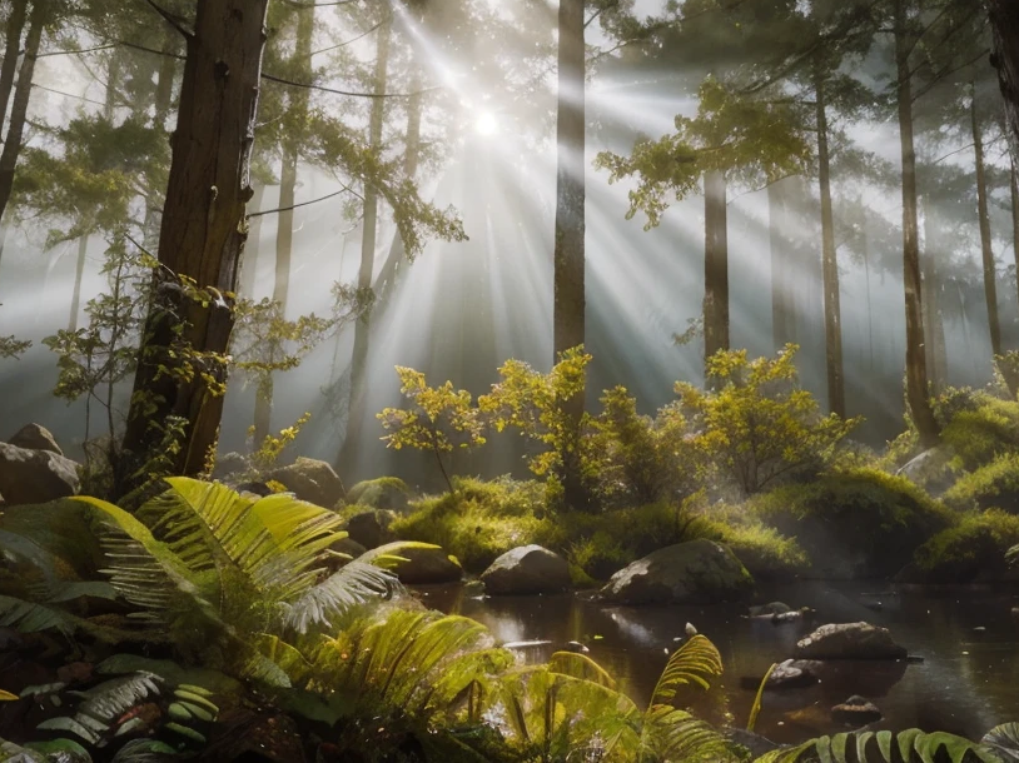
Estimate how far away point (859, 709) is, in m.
3.49
